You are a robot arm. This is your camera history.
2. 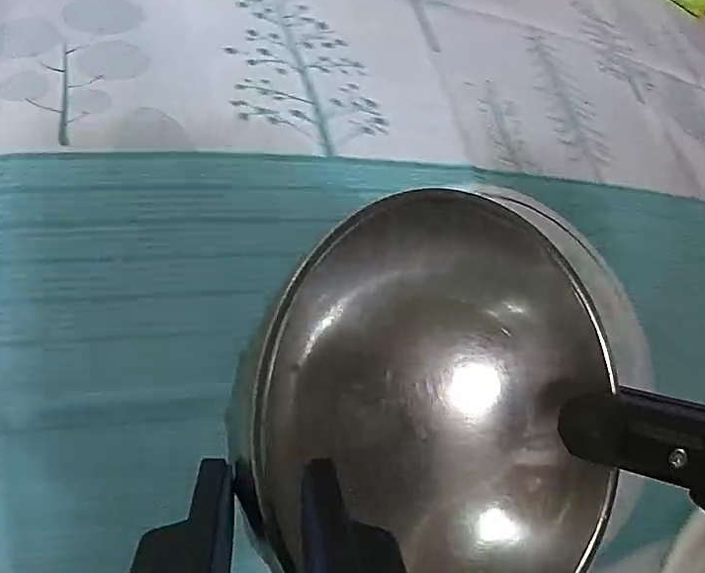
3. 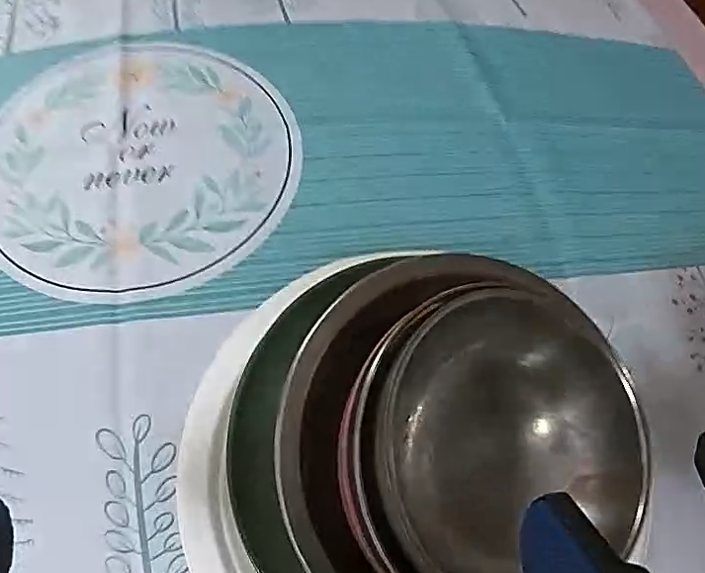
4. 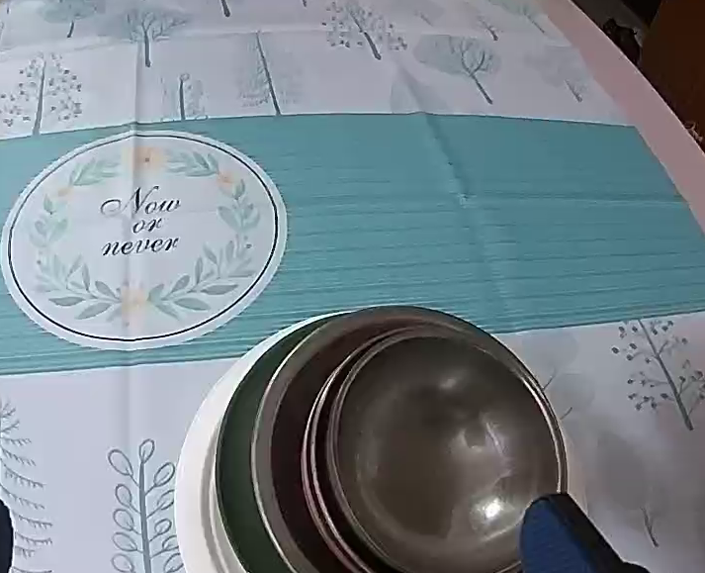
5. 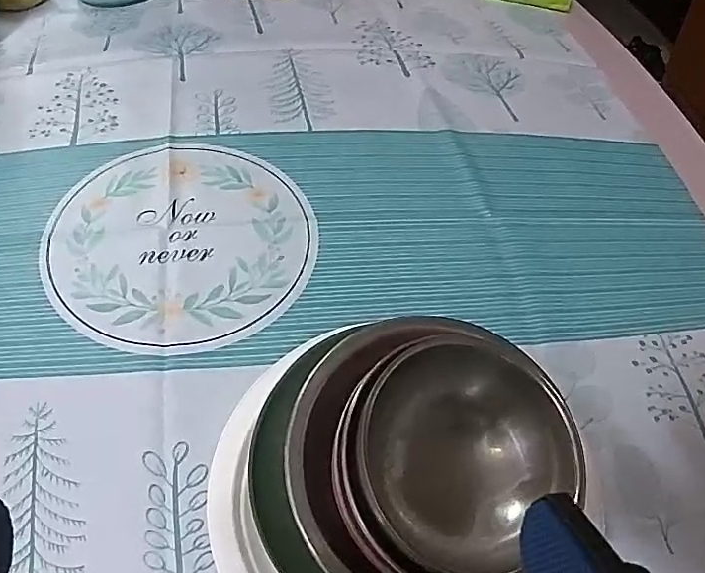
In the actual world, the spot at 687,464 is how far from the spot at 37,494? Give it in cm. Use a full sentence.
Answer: The spot at 687,464 and the spot at 37,494 sit about 41.6 cm from each other.
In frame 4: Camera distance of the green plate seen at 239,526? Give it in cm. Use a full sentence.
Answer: The green plate seen at 239,526 is at a depth of 25.9 cm.
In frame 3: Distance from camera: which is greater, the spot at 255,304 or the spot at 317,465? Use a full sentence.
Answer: In terms of distance to the camera, between the spot at 255,304 and the spot at 317,465 the larger belongs to the spot at 255,304.
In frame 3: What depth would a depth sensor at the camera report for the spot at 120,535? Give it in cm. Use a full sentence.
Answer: Seen from the camera, the spot at 120,535 lies at a depth of 23.3 cm.
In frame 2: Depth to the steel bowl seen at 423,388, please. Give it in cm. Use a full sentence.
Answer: Relative to the camera, the steel bowl seen at 423,388 sits at a depth of 15.8 cm.
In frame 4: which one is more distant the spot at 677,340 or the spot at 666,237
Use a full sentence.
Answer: Between the spot at 677,340 and the spot at 666,237, the one lying at greater depth is the spot at 666,237.
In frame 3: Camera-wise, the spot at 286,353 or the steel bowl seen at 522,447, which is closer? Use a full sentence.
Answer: Looking at the spot at 286,353 and the steel bowl seen at 522,447, what sits nearer the lens is the steel bowl seen at 522,447.
